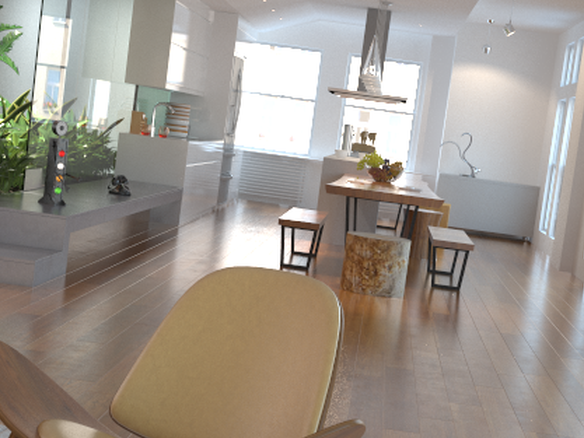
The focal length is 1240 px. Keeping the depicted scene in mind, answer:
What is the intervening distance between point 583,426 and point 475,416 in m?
0.48

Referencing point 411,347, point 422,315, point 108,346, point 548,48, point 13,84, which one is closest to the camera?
point 108,346

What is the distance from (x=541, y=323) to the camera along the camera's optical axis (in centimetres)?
830

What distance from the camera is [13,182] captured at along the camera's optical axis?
9450mm

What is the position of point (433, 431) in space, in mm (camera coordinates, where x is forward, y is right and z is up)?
(4803, 553, -832)

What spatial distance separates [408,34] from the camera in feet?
55.1

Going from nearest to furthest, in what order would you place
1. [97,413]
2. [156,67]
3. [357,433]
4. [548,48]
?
[357,433] → [97,413] → [156,67] → [548,48]

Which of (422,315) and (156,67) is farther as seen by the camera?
(156,67)

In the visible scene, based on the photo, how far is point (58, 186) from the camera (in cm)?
838

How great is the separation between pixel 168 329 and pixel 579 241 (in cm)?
958

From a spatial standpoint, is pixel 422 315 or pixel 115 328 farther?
pixel 422 315

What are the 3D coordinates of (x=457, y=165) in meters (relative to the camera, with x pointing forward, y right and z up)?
(16.31, 2.18, 0.70)

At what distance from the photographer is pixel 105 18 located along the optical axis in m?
11.0

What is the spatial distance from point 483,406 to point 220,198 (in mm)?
9572

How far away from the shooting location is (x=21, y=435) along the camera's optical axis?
2.63m

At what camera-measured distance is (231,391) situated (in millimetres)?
3067

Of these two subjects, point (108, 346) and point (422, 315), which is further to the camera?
point (422, 315)

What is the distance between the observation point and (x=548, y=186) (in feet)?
50.3

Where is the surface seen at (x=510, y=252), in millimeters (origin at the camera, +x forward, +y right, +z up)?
(13941, 2473, -380)

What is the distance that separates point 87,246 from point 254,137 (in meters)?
7.94

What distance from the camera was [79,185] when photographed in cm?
1047

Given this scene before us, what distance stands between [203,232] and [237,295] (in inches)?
333

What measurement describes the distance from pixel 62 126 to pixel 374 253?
7.48 ft
